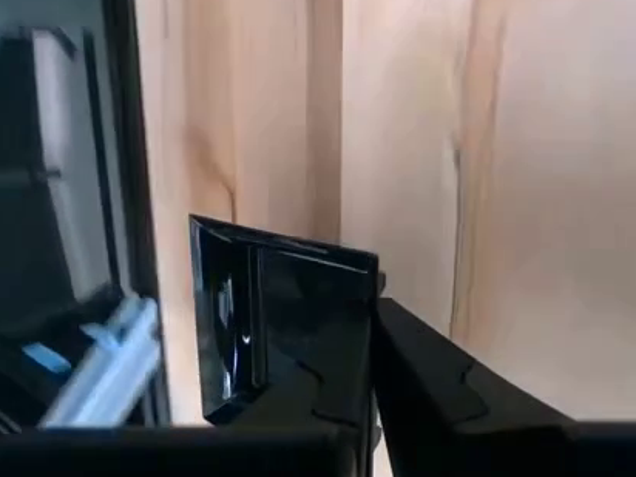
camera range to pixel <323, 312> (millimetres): 109
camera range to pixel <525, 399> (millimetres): 63
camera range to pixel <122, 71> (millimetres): 196
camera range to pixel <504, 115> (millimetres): 112
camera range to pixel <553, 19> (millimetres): 102
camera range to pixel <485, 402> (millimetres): 63
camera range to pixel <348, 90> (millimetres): 136
